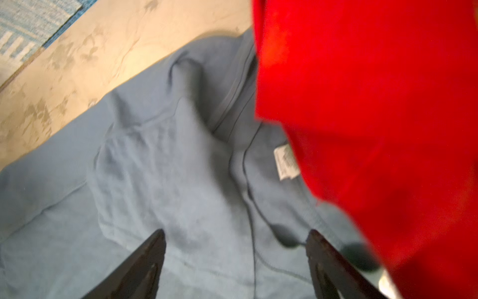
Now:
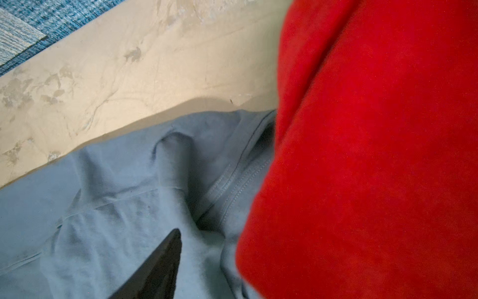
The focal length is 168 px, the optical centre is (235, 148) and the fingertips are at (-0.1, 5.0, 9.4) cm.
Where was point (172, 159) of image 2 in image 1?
[186, 78]
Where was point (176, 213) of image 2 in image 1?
[192, 125]
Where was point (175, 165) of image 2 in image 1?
[188, 85]
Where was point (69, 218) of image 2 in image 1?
[106, 141]
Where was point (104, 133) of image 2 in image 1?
[130, 77]
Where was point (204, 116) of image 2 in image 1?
[211, 40]
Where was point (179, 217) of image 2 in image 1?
[195, 127]
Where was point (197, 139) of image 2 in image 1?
[206, 66]
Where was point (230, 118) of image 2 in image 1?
[235, 40]
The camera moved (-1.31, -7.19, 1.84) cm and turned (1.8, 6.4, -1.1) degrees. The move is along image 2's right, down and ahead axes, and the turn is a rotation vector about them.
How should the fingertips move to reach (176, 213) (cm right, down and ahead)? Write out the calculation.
Same point in image 1: (192, 125)
Lens distortion: small
Corrected for the turn = (192, 125) rotated by (-1.8, -6.4, 1.1) degrees = (172, 129)
Shift in y = 129 - 213 = -84 px
Pixels from centre = 129 - 148 = -19 px
Depth = (focal length × move down - pixels from centre × move ahead) / shift = (168 × (-7.19) - (-19) × 1.84) / (-84) = (-1207.92 - (-34.96)) / (-84) = -1172.96 / (-84) = 14.0 cm
Right of the camera ≈ -5.0 cm
Down from the camera ≈ 5.1 cm
From the fingertips = (right, down, depth) - fingertips = (-5.0, 5.1, 14.0) - (-0.1, 5.0, 9.4) = (-4.9, 0.1, 4.6) cm
If I closed now, would that point be between the fingertips? no
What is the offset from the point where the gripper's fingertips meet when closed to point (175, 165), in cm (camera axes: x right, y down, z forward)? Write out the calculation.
Same point in image 1: (188, 85)
Lens distortion: small
Corrected for the turn = (188, 85) rotated by (-1.8, -6.4, 1.1) degrees = (169, 88)
Shift in y = 88 - 165 = -77 px
Pixels from centre = 88 - 148 = -60 px
Depth = (focal length × move down - pixels from centre × move ahead) / shift = (168 × (-7.19) - (-60) × 1.84) / (-77) = (-1207.92 - (-110.4)) / (-77) = -1097.52 / (-77) = 14.3 cm
Right of the camera = (x - centre x) × depth / focal length = (175 - 235) × 14.3 / 168 = -5.1 cm
Down from the camera = (y - centre y) × depth / focal length = (165 - 148) × 14.3 / 168 = 1.4 cm
From the fingertips = (right, down, depth) - fingertips = (-5.1, 1.4, 14.3) - (-0.1, 5.0, 9.4) = (-5.0, -3.6, 4.9) cm
If I closed now, would that point be between the fingertips? no
